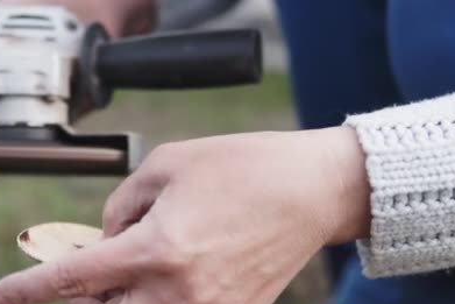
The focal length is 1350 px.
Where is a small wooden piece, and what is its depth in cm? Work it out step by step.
Pixel: (57, 240)
Edges: (19, 245), (102, 234)
Span in the image = sqrt((102 - 19)^2 + (245 - 234)^2) = 84 px
Real span ≈ 4.5 cm
Distance = focal length * real span / span in the image = 1350 * 4.5 / 84 = 72.3 cm
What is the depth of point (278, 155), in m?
0.662
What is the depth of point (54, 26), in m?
0.852
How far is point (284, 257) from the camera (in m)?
0.664
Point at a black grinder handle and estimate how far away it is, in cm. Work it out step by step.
Pixel: (182, 61)
Edges: (94, 65), (261, 56)
Span in the image = sqrt((261 - 94)^2 + (65 - 56)^2) = 167 px
Real span ≈ 10.4 cm
Distance = focal length * real span / span in the image = 1350 * 10.4 / 167 = 84.1 cm
